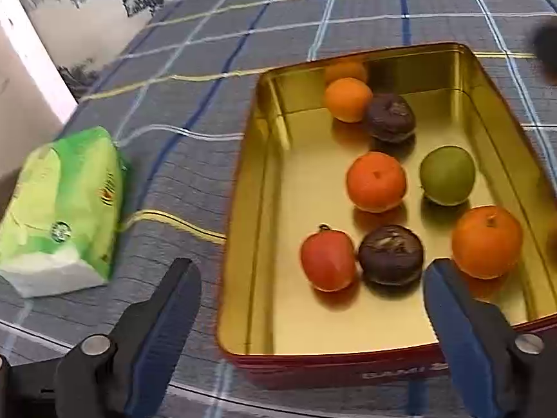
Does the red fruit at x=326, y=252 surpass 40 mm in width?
nope
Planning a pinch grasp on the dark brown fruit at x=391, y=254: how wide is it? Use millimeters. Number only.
37
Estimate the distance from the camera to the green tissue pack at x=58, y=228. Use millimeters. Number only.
243
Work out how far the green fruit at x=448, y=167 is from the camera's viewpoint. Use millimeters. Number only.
232
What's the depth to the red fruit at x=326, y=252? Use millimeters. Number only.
211
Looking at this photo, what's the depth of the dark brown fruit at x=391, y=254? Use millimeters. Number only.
209
